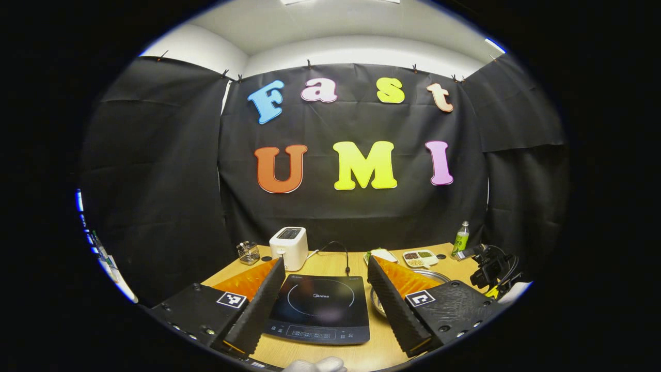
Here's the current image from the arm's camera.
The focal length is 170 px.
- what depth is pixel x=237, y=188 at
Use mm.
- 870 mm
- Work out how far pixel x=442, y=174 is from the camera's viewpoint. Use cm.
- 79.1 cm
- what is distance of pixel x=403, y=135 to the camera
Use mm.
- 824 mm
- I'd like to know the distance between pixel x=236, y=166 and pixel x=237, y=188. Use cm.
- 15.5 cm
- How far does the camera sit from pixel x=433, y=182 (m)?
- 0.803 m
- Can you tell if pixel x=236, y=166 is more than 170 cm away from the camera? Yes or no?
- no
